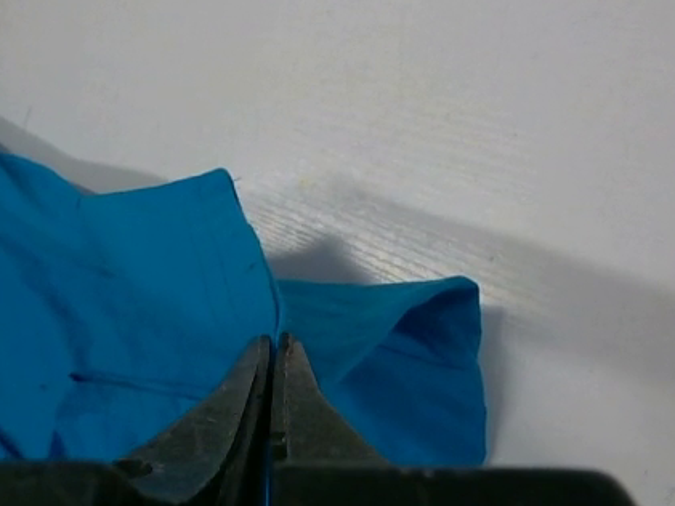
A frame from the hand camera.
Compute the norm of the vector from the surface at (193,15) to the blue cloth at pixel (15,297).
20.7cm
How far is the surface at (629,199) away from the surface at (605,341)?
6.0cm
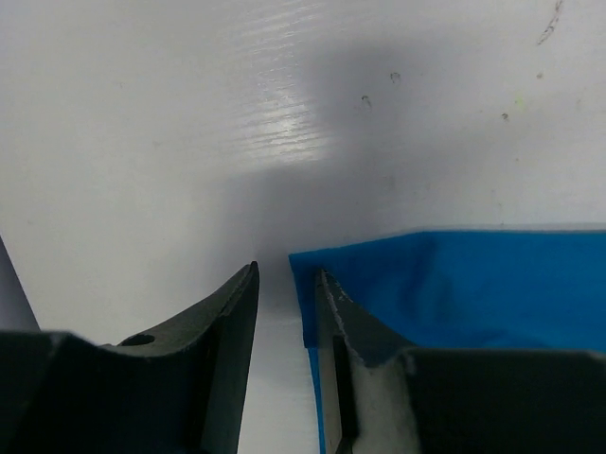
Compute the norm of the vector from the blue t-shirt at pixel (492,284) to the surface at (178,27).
15.5cm
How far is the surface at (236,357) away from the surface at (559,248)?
12.7cm
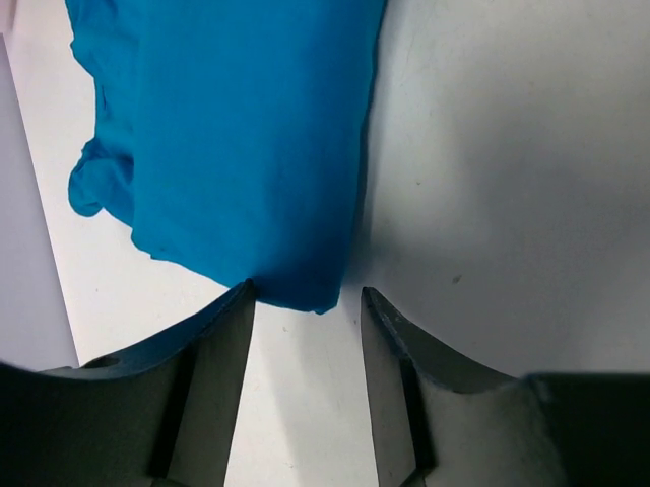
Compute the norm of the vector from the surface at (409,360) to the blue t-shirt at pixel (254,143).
9.7cm
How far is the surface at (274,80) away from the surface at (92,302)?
39.2cm
